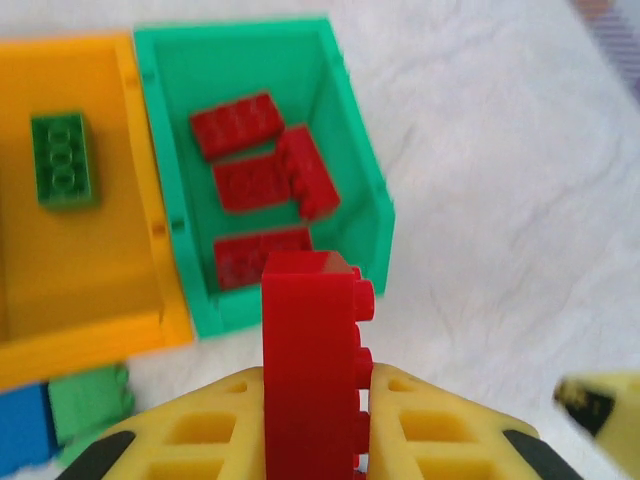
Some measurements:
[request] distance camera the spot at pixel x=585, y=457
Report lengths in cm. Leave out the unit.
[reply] 28
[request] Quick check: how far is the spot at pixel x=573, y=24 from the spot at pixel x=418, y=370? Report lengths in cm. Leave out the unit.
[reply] 39
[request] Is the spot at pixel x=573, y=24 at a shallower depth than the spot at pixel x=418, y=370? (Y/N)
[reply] N
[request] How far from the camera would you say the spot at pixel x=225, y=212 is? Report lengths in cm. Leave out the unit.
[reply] 28
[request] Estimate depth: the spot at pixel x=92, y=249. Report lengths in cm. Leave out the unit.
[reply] 26
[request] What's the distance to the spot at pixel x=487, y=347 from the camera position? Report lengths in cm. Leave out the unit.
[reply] 29
